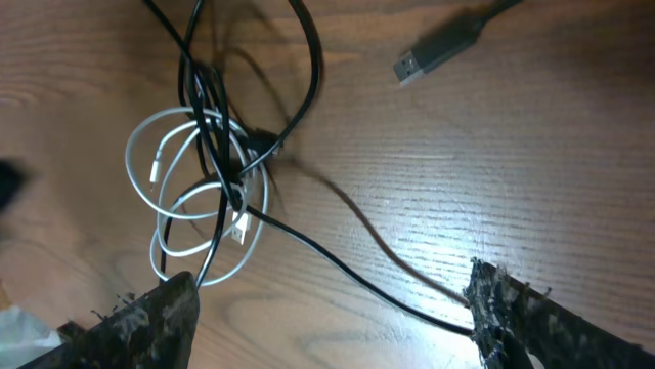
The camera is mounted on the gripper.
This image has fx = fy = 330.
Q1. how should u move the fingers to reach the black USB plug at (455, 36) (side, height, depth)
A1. Right: 6.3 cm / up: 6.9 cm / forward: 10.4 cm

